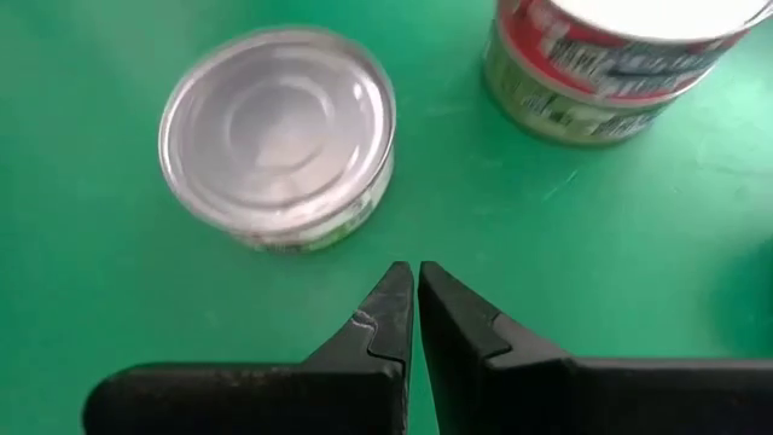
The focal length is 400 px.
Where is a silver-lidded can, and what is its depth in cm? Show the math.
Location: (278, 128)
Edges: (160, 131), (390, 144)
Size in pixels = sqrt((390 - 160)**2 + (144 - 131)**2) = 230 px
Physical size ~ 8.1 cm
Distance = focal length * physical size / size in pixels = 400 * 8.1 / 230 = 14.1 cm
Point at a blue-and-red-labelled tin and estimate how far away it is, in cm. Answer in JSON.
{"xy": [623, 48], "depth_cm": 11.7}
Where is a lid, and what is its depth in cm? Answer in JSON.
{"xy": [654, 19], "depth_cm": 11.5}
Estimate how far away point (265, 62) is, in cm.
15.0
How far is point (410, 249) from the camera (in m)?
0.156
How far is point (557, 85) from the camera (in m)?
0.141
